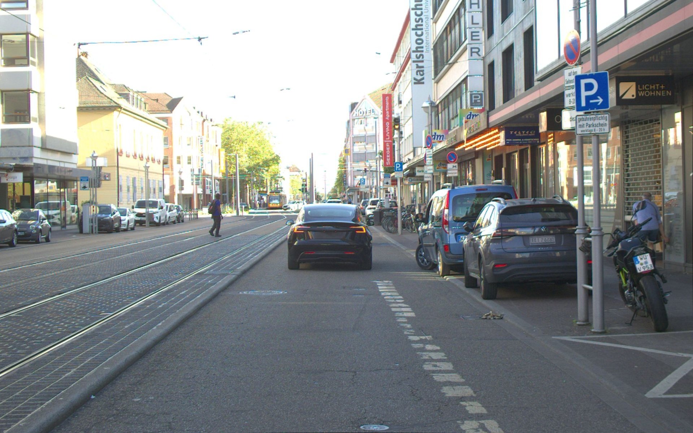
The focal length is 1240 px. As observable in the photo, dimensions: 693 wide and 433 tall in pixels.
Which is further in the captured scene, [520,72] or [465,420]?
[520,72]

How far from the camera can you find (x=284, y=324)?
1549 centimetres

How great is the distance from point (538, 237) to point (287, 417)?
956 centimetres

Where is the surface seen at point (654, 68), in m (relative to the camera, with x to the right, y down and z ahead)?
(4.89, -2.25, 19.51)

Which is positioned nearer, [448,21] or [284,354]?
[284,354]

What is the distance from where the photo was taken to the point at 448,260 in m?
24.7

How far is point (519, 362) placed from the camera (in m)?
11.8

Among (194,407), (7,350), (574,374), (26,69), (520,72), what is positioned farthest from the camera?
(26,69)

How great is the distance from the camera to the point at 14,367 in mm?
10981

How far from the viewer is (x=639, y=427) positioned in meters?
8.51

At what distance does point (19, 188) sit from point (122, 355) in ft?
202

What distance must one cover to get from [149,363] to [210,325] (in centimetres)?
363

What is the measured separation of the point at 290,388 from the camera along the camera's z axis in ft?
33.3

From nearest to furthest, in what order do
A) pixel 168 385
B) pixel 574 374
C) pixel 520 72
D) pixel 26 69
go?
pixel 168 385 → pixel 574 374 → pixel 520 72 → pixel 26 69

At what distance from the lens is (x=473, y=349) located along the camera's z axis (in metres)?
12.9

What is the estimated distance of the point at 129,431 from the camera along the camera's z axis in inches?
326

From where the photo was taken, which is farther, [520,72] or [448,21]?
[448,21]

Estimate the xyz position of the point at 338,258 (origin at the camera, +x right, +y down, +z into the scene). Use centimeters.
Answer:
(-12, 97, 2593)

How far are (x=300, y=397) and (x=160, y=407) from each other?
1105mm

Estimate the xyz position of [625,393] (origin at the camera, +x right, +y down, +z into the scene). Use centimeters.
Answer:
(225, 145, 991)

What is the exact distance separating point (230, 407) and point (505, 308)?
914 cm

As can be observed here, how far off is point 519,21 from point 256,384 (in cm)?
3508

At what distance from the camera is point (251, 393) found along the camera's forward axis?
992 centimetres
